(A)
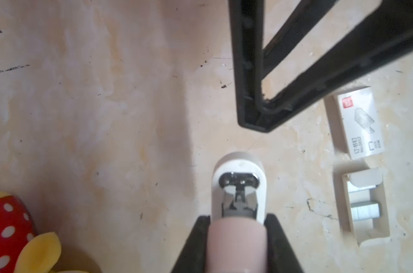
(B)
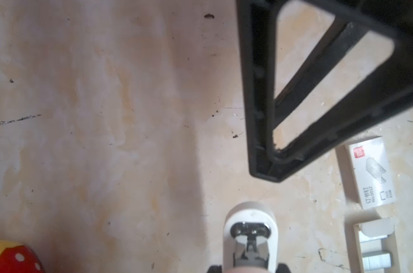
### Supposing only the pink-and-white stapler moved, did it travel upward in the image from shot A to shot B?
no

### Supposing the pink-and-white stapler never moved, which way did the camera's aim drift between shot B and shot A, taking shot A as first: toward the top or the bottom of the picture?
the top

